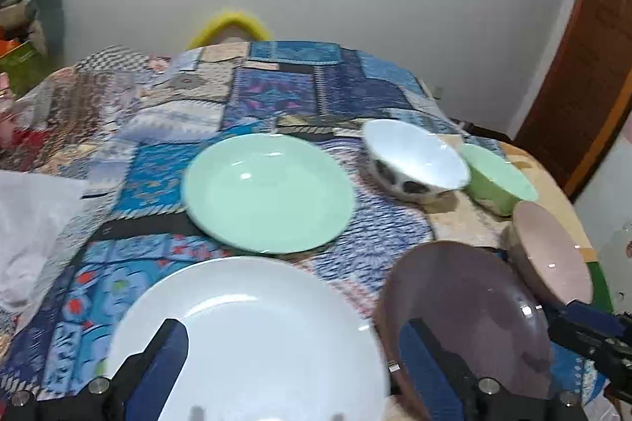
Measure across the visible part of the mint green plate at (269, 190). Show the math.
Physical size ≈ 18.3 cm
Edges: (184, 171), (352, 216)
Size in the image = √((352 - 184)² + (216 - 171)²) = 174 px
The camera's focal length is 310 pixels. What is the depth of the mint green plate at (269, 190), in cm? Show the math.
Distance from the camera = focal length · physical size / size in the image = 310 · 18.3 / 174 = 32.6 cm
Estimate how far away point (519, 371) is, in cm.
20.3
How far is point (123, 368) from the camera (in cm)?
7.2
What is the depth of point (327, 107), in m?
0.617
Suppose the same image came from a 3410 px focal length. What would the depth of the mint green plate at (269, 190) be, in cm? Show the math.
Distance from the camera = focal length · physical size / size in the image = 3410 · 18.3 / 174 = 358.6 cm
